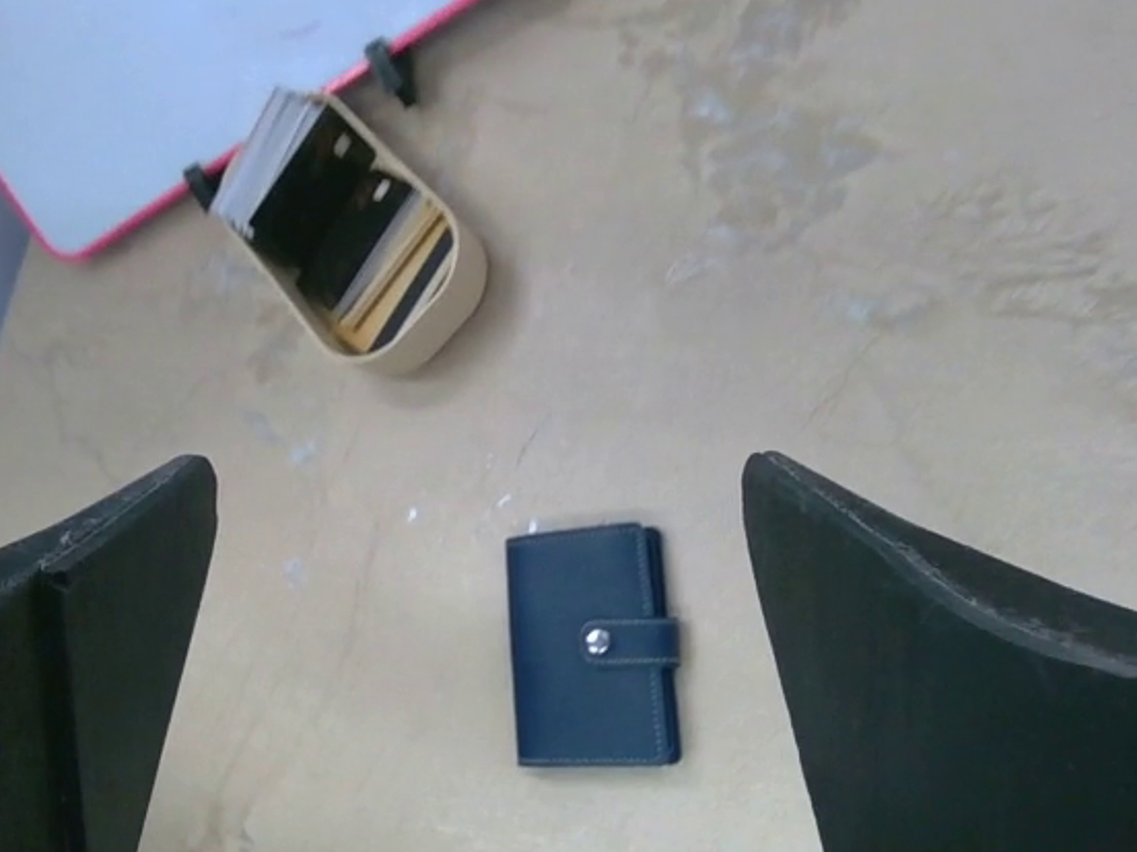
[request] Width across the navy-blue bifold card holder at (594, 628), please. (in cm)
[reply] 7.9cm
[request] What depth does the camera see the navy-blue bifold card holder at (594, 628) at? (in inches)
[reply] 15.9in
